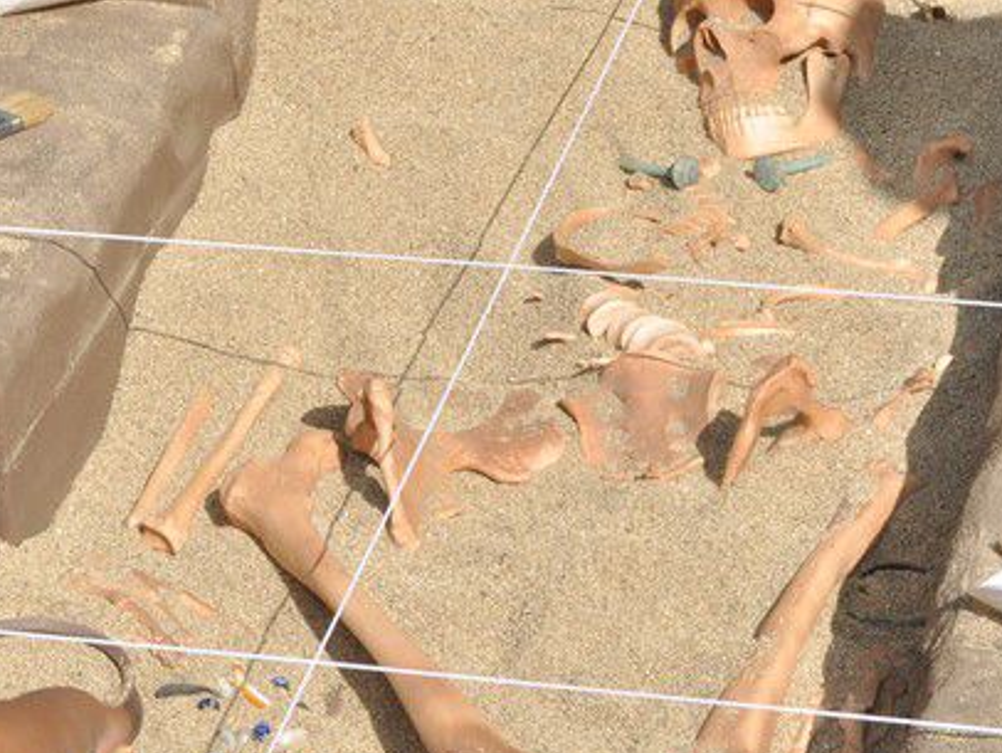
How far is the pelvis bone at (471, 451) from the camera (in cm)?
311.7
